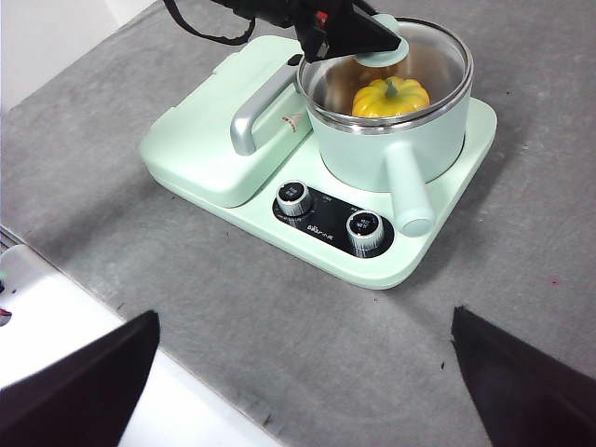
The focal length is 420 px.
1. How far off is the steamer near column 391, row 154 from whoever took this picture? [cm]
36.7
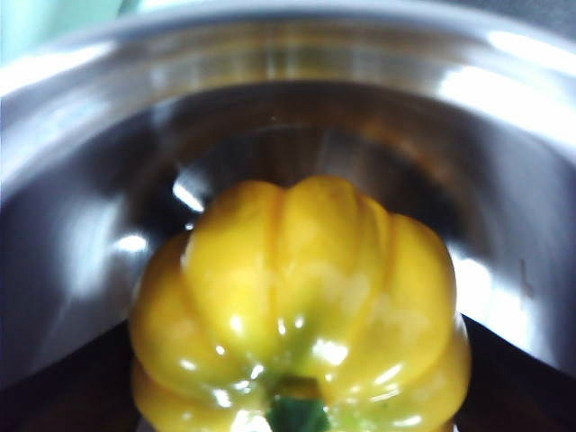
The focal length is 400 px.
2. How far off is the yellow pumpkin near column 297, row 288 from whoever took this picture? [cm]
7.5
